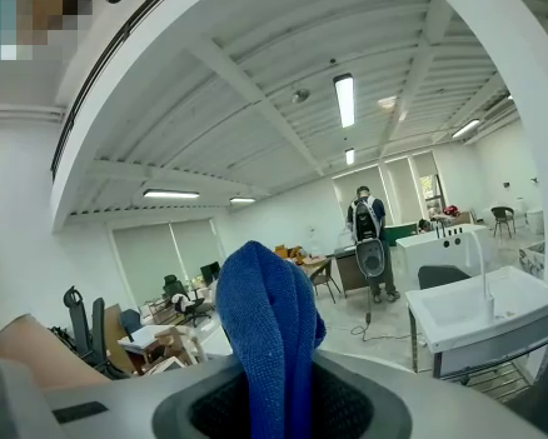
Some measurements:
please estimate depth for the point at (403, 300)
around 1.95 meters
please estimate depth for the point at (330, 312)
around 2.36 meters
please estimate depth for the point at (198, 303)
around 3.72 meters
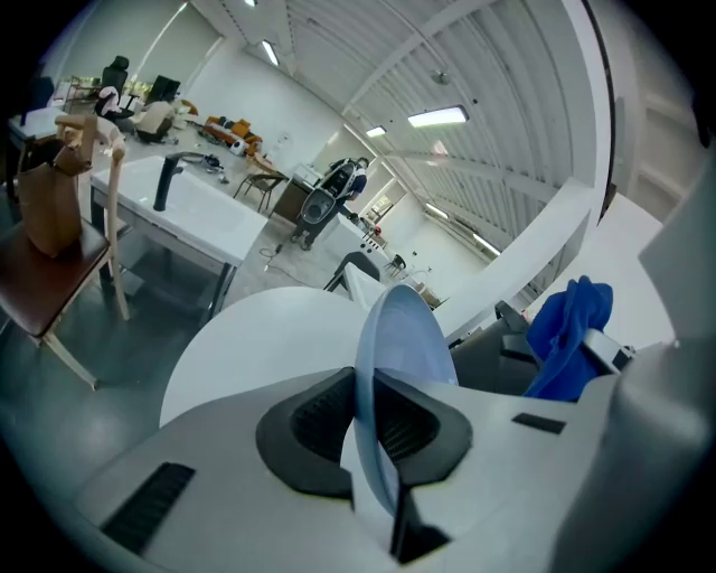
please estimate depth for the point at (487, 193)
around 2.43 meters
please estimate depth for the point at (210, 339)
around 0.14 meters
please estimate depth for the point at (499, 263)
around 1.01 meters
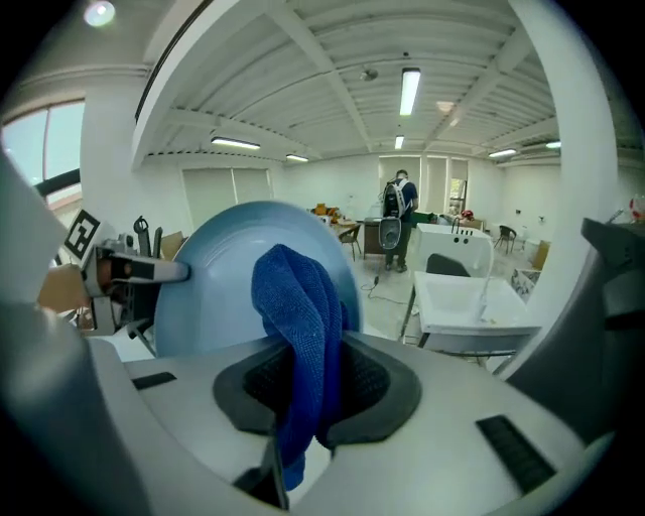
please estimate depth for the point at (185, 190)
around 2.98 meters
please estimate depth for the point at (363, 133)
around 3.05 meters
please estimate depth for the point at (320, 171)
around 5.16 meters
